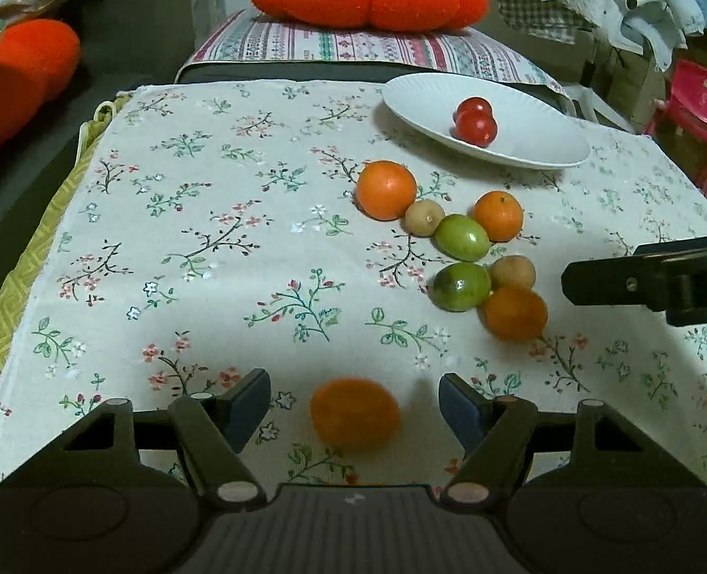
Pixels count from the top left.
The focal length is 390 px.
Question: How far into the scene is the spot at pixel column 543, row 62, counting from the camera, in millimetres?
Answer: 1685 millimetres

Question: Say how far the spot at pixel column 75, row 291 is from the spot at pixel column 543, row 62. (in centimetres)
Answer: 227.2 centimetres

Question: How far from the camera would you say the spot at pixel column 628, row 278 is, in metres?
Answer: 0.118 metres

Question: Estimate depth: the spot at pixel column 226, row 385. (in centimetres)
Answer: 17.7 centimetres

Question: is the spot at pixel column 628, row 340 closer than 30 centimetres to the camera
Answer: yep

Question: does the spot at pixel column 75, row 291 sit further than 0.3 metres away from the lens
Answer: nope

